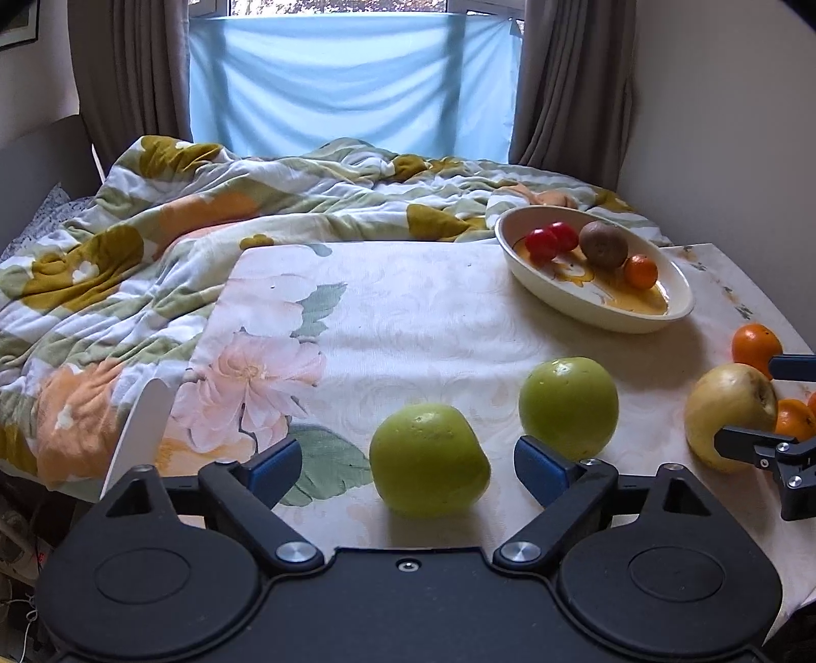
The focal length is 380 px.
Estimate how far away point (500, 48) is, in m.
1.07
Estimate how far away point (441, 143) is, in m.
1.34
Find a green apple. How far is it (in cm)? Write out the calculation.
Pixel: (429, 461)
Opposite edges: (371, 472), (481, 448)
Size in pixels = sqrt((481 - 371)**2 + (472 - 448)**2) = 113 px
True size ~ 4.4 cm
Distance = focal length * true size / size in pixels = 380 * 4.4 / 113 = 14.8 cm
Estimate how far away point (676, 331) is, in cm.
27.5
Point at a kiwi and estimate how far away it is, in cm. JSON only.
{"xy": [602, 243], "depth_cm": 30.4}
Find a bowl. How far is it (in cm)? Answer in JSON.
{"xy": [596, 288], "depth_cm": 30.1}
